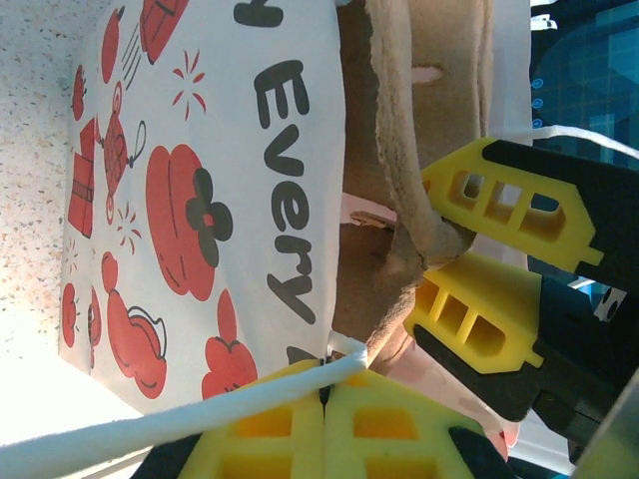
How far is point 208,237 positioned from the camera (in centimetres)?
12.8

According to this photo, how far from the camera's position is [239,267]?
117 millimetres

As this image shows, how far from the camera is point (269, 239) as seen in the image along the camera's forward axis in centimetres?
10.7

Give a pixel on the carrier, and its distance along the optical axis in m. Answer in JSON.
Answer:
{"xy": [399, 151], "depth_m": 0.089}

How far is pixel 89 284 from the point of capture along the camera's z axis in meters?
0.220

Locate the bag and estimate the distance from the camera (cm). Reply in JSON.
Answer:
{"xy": [200, 180], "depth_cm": 12.8}

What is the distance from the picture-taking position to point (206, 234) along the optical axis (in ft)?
0.422

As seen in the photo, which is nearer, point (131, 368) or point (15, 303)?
point (131, 368)

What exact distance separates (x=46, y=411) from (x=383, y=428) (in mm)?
288

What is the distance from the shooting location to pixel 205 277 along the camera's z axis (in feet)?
0.432

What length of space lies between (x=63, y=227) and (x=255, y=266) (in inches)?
8.76

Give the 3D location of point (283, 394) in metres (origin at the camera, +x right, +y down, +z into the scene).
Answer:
(-0.007, 0.028, 0.070)

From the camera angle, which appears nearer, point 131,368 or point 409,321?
point 409,321

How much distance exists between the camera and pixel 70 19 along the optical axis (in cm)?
26.8

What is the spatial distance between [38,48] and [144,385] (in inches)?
9.23

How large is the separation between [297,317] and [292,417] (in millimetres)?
37

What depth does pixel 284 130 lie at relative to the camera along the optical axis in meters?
0.100

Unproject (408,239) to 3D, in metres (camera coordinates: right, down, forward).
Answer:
(0.022, 0.000, 0.098)

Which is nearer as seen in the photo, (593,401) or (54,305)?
(593,401)
